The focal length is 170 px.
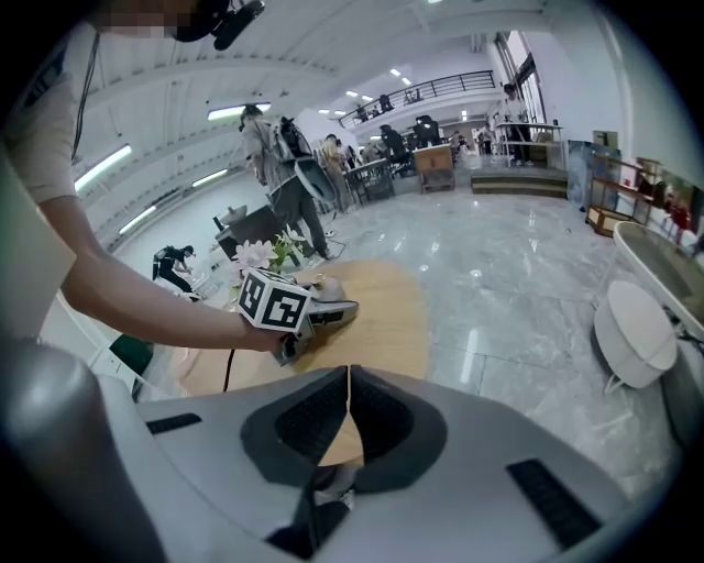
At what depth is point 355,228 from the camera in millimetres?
2189

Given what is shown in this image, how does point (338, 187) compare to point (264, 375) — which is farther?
point (338, 187)

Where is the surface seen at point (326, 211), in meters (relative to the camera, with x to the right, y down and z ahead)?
(-0.625, -1.867, 3.957)

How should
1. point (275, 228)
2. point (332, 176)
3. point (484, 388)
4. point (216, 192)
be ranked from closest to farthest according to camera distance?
point (484, 388) → point (275, 228) → point (332, 176) → point (216, 192)

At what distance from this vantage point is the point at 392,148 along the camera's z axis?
281.4 centimetres

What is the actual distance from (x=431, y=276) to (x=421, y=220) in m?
1.015

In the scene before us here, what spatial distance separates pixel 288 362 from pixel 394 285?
262mm

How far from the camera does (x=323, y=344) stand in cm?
29.0

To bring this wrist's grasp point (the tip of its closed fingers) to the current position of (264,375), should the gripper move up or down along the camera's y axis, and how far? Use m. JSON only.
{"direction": "down", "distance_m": 0.117}

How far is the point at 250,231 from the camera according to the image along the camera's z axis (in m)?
1.348

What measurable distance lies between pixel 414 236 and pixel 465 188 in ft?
6.098

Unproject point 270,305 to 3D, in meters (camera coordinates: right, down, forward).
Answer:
(-0.093, 0.022, 0.180)

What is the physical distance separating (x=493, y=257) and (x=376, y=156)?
3.457 metres

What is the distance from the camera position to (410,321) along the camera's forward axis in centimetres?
26.6

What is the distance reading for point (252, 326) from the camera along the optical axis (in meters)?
0.210

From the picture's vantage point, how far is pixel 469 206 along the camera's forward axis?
1603mm

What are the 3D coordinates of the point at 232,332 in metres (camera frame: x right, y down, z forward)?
(-0.157, 0.062, 0.189)

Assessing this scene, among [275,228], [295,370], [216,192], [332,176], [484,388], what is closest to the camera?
[295,370]

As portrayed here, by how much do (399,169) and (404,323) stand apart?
4063 millimetres

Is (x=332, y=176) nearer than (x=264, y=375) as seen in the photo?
No

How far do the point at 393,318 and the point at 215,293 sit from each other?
0.590 meters

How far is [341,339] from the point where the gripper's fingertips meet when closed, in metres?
0.186

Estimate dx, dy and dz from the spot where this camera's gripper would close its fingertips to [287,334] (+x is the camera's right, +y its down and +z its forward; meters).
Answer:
(-0.091, 0.023, 0.136)

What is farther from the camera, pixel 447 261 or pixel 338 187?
pixel 338 187

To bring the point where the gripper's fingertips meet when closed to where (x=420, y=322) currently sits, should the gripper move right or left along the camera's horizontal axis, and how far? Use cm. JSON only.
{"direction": "right", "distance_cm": 12.1}

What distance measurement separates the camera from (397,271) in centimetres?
39.1

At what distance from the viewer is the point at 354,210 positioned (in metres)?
3.106
